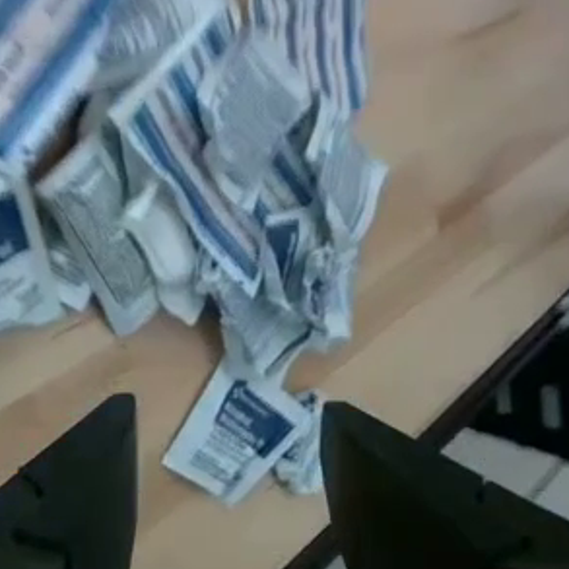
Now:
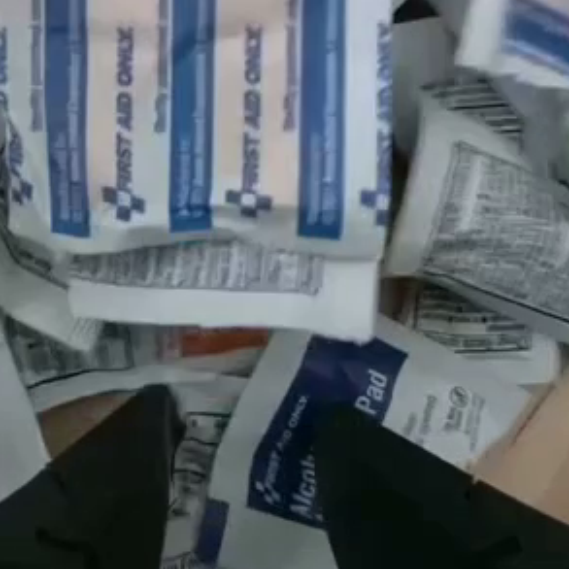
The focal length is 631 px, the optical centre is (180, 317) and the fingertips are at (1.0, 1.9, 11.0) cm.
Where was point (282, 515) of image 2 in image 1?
out of view
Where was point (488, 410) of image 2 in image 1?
[41, 305]
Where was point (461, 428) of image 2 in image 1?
[23, 303]
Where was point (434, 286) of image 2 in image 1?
[52, 217]
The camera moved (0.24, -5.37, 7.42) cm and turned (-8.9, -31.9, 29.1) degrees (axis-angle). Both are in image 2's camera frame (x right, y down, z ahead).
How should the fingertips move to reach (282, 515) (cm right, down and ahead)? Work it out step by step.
Same point in image 1: out of view, so can't triangulate
Depth by eye ~ 10.8 cm
Right of the camera = (x - centre x) * depth / focal length = (282 - 180) * 10.8 / 631 = 1.7 cm
Down from the camera = (y - centre y) * depth / focal length = (515 - 317) * 10.8 / 631 = 3.4 cm
Offset = (right, down, depth) - fingertips = (1.7, 3.4, 10.8) - (1.0, 1.9, 11.0) = (0.7, 1.5, -0.2) cm
Between the fingers? maybe
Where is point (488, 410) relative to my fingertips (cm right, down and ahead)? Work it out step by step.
Same point in image 1: (41, 305)
Lens distortion: small
With the camera's turn undone = (41, 305) rotated by (8.9, 31.9, -29.1) degrees = (374, 186)
Disparity in y = 186 - 410 = -224 px
Pixels from centre = 186 - 317 = -131 px
Depth = (focal length * move down - pixels from centre * move ahead) / disparity = (631 * (-5.37) - (-131) * 7.42) / (-224) = (-3388.47 - (-972.02)) / (-224) = -2416.45 / (-224) = 10.8 cm
Right of the camera = (x - centre x) * depth / focal length = (488 - 180) * 10.8 / 631 = 5.3 cm
Down from the camera = (y - centre y) * depth / focal length = (410 - 317) * 10.8 / 631 = 1.6 cm
Offset = (right, down, depth) - fingertips = (5.3, 1.6, 10.8) - (1.0, 1.9, 11.0) = (4.3, -0.3, -0.2) cm
Between the fingers? maybe
